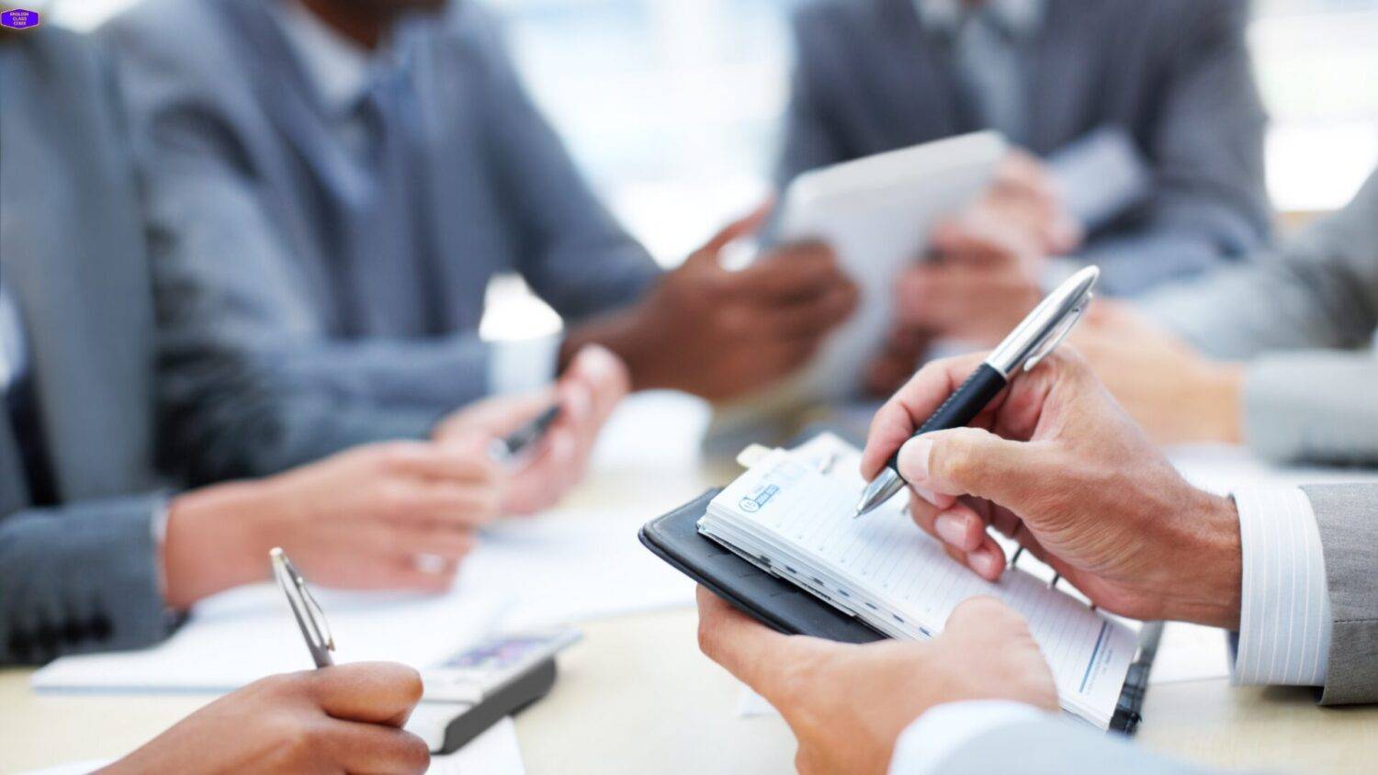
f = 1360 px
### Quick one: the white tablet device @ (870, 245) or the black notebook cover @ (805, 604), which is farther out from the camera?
the white tablet device

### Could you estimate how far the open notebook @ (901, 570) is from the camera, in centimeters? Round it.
50 cm

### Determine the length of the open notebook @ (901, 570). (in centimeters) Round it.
16 cm

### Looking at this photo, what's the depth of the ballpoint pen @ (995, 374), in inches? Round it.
21 in

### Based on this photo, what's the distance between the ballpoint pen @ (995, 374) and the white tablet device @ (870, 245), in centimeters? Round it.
39 cm

